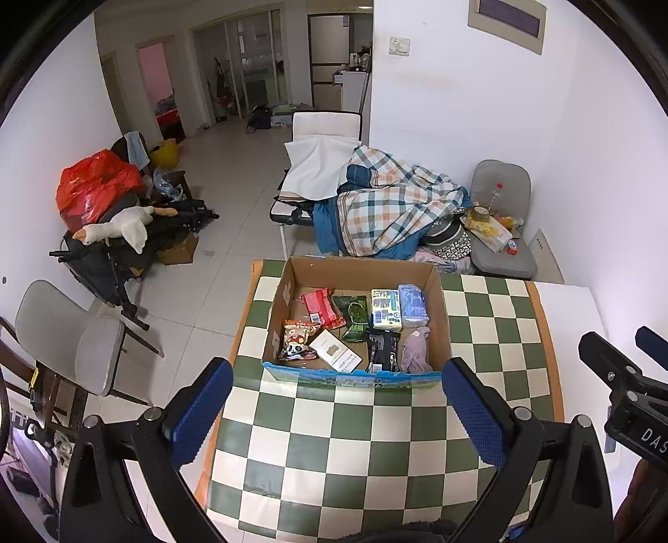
- camera depth of the green packet (centimeters): 54.2
- plush goose (x, y): 121,226
- the spot at pixel 461,91 depth estimate (centimeters): 82.1
- distance camera to the plaid blanket (centimeters): 108.8
